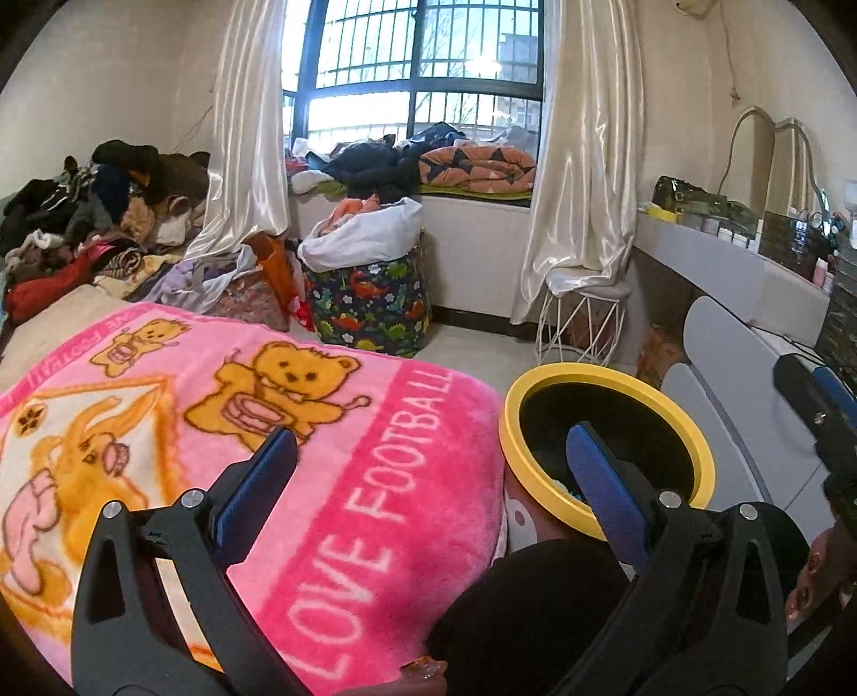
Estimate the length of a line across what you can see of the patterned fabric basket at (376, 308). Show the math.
True span ≈ 48.9 cm
Edges: (312, 309), (427, 294)
Apparent span = √((427 − 312)² + (309 − 294)²) = 116 px
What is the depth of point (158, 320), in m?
0.528
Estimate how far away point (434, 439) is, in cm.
33.0
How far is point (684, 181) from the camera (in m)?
1.041
